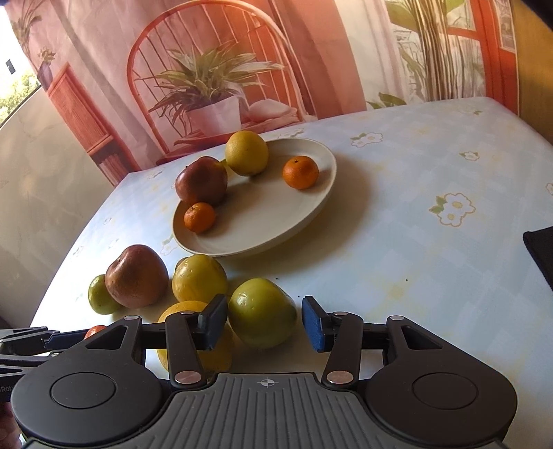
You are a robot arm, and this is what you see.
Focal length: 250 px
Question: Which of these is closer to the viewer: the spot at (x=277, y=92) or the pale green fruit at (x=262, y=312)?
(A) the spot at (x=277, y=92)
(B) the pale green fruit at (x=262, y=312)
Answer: B

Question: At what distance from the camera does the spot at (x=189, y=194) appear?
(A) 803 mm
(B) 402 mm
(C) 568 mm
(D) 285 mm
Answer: D

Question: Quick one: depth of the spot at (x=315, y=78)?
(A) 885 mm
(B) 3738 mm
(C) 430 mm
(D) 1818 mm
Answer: C

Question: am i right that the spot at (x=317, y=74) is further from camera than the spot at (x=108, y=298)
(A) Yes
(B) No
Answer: A

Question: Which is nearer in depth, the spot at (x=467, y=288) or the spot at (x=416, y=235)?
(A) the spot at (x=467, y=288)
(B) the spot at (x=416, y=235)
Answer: A

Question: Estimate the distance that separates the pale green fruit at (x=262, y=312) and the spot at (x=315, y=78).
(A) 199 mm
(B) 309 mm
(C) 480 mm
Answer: C

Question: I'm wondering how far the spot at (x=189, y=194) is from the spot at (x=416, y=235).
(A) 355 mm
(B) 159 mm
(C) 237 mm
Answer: C

